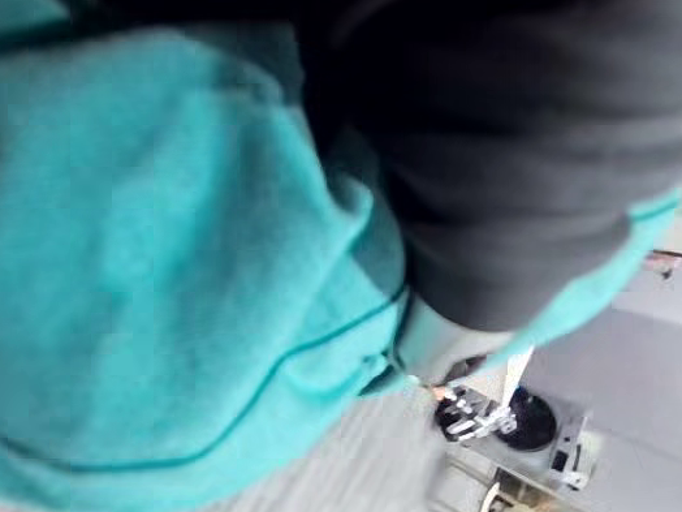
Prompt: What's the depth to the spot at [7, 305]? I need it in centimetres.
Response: About 8.5 cm.

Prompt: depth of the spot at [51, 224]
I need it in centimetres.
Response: About 8.7 cm.

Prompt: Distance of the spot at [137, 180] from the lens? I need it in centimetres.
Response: About 9.1 cm.

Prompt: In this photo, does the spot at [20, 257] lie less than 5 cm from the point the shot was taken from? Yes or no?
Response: No.

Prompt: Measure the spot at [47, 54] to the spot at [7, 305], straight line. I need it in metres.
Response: About 0.053 m.

